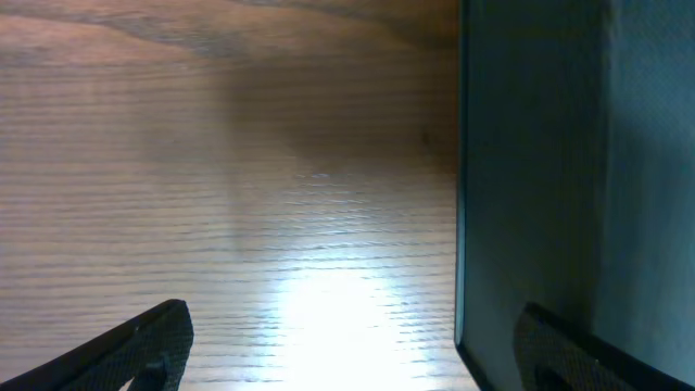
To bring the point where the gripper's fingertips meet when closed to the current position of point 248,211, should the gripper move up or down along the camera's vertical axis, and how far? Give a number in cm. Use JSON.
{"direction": "up", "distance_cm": 2.7}

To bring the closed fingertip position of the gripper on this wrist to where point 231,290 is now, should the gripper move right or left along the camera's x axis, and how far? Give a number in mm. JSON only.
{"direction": "left", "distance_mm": 51}

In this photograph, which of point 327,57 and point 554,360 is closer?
point 554,360

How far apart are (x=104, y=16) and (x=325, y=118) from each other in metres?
0.094

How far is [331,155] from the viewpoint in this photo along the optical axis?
0.485ft

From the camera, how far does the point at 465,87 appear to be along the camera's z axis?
5.66 inches

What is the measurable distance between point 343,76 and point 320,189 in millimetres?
47

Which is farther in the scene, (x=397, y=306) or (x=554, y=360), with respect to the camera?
(x=397, y=306)

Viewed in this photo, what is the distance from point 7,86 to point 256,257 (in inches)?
4.65

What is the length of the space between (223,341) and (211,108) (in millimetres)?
102

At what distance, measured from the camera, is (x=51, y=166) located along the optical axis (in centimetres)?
14.2

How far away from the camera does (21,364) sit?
6.02 inches

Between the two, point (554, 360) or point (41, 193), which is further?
point (41, 193)

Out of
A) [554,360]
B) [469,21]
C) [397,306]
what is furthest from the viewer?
[397,306]

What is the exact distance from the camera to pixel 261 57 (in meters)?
0.141

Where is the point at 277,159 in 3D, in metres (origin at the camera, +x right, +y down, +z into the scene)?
(-0.030, -0.015, 0.147)

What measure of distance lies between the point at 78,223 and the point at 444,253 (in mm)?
156

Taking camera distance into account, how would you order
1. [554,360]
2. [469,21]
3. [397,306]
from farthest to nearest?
[397,306]
[469,21]
[554,360]

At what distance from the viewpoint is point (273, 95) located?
14.3 centimetres

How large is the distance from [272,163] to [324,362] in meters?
0.093

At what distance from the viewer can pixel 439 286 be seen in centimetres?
15.8

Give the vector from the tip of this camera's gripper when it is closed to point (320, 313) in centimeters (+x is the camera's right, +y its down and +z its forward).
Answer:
(-1.2, 1.9, 6.2)

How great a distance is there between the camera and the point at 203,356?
6.18 inches

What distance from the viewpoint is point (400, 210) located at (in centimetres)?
15.2

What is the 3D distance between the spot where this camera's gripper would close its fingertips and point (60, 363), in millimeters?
61

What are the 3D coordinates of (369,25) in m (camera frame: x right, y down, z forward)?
(0.008, -0.068, 0.141)

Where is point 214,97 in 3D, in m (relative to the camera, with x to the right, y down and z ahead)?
(-0.055, -0.040, 0.142)
